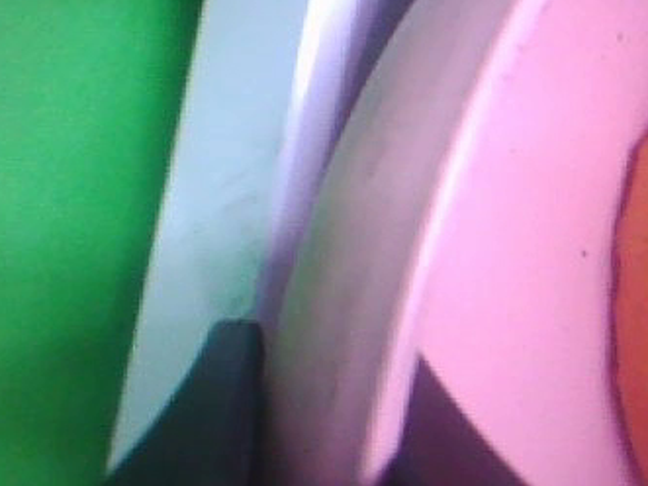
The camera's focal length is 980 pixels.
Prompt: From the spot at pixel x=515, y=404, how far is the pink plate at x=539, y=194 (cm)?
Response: I get 3.3 cm.

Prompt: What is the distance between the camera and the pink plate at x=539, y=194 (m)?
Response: Somewhere near 0.157 m.

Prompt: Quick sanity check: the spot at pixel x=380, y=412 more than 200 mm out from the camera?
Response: no

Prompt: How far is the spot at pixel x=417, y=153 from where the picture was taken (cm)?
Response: It's 9.1 cm away.

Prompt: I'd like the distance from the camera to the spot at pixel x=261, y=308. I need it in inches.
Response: Roughly 4.9 in from the viewpoint.

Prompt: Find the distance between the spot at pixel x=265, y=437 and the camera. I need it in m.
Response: It's 0.100 m away.

